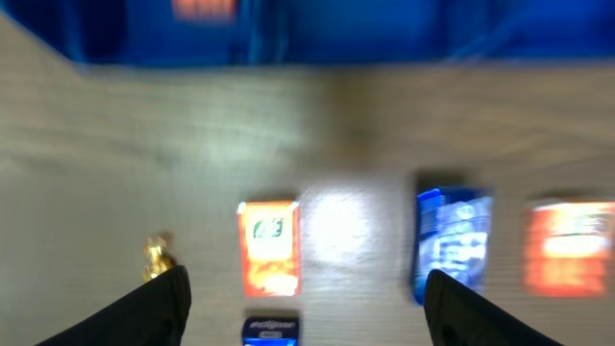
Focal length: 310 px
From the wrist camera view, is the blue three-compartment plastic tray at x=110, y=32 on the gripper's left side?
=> yes
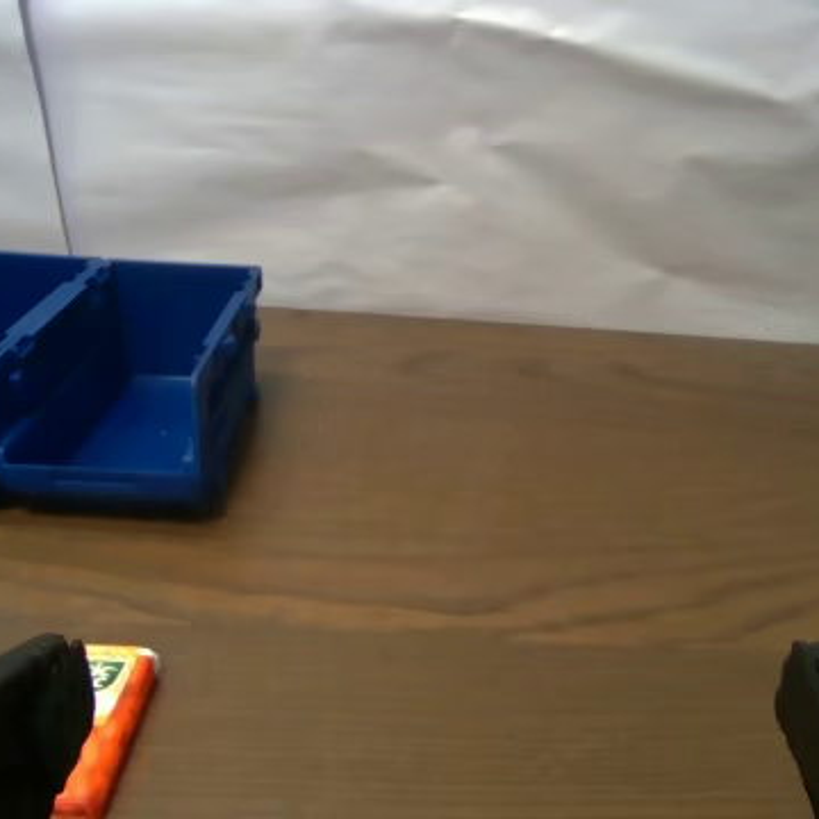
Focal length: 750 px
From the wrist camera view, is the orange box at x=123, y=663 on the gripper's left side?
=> yes
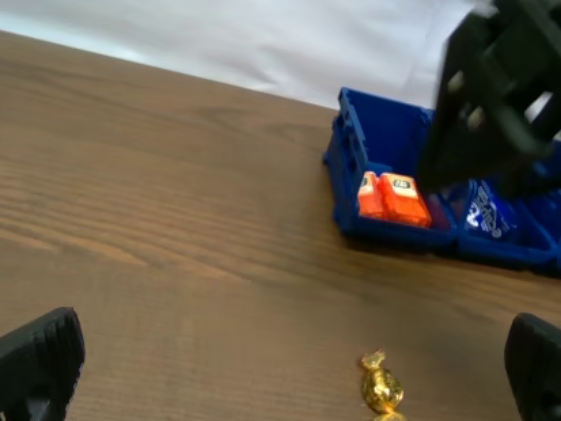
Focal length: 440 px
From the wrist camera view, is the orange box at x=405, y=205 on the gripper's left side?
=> no
